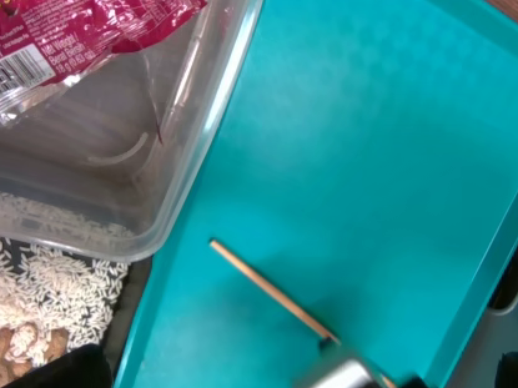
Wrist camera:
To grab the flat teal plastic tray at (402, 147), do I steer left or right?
Right.
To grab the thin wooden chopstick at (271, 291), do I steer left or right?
Left.
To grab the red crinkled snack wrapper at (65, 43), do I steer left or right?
Left.
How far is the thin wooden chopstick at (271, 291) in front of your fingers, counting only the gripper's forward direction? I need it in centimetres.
19.5 cm.
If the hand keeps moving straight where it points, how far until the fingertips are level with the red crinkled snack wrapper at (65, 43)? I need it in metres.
0.156 m.
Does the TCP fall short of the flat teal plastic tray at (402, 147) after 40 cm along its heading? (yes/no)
No.
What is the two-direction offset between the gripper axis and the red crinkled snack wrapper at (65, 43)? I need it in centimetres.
Left 12.2 cm and up 6.5 cm.
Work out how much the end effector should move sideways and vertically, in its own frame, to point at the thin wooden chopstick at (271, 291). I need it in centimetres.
Left 2.5 cm and down 11.8 cm.
